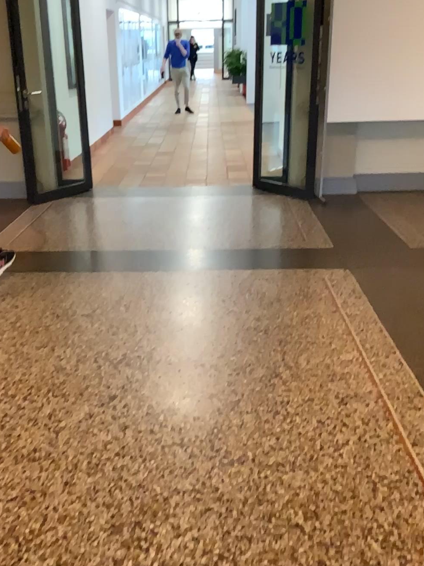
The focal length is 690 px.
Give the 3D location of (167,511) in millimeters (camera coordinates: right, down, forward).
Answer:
(-148, 758, 2260)

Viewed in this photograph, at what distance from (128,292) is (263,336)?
3.44 feet

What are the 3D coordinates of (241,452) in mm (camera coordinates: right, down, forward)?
(112, 645, 2595)

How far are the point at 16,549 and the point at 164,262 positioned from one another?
286 centimetres

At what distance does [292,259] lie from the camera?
4.82 m

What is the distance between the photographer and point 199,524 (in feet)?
7.21

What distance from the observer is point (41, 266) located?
4.71 meters

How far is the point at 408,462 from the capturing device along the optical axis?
2526 millimetres

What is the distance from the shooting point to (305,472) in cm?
248

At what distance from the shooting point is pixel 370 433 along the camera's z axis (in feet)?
8.91

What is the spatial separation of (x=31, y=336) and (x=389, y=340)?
1874 millimetres

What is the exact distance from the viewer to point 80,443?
8.73 feet

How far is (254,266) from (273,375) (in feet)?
5.23

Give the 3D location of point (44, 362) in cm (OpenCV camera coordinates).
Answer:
(-82, 39, 335)

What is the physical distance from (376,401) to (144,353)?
3.82ft

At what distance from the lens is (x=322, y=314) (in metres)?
3.89

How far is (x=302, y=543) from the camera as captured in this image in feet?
6.94
